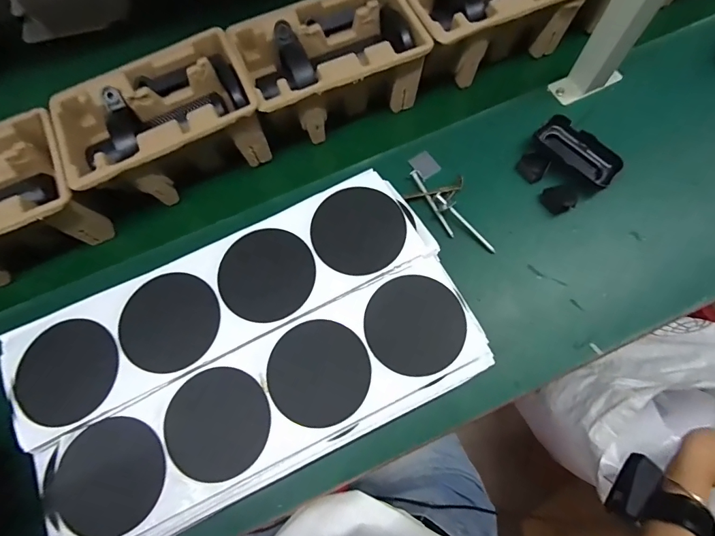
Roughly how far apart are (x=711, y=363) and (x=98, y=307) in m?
0.769

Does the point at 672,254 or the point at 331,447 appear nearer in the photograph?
the point at 331,447

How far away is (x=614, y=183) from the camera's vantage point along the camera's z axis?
49.7cm

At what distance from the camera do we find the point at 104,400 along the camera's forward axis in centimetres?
35.5

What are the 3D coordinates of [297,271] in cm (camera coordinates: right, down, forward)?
(-5.9, 0.3, 38.5)

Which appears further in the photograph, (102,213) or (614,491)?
(102,213)

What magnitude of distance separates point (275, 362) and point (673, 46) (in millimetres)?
695

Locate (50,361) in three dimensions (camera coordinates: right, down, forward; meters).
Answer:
(-0.286, 0.087, 0.367)

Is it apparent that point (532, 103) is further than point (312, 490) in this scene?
Yes

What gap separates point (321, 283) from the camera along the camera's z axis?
383mm

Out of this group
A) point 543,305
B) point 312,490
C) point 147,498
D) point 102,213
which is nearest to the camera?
point 147,498

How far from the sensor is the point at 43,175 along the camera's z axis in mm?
467

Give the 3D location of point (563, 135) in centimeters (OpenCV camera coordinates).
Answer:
(26.7, -17.2, 51.0)

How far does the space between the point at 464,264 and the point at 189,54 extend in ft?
1.387

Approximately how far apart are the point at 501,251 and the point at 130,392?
426mm

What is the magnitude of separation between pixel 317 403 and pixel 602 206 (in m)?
0.420

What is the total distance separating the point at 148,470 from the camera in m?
0.346

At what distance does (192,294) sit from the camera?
0.380 metres

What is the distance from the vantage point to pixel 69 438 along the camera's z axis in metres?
0.357

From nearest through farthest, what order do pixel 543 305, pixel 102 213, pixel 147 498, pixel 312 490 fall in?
pixel 147 498 → pixel 312 490 → pixel 543 305 → pixel 102 213

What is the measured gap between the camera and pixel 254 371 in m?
0.365

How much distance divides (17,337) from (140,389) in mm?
145

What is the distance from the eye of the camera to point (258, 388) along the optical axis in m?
0.364
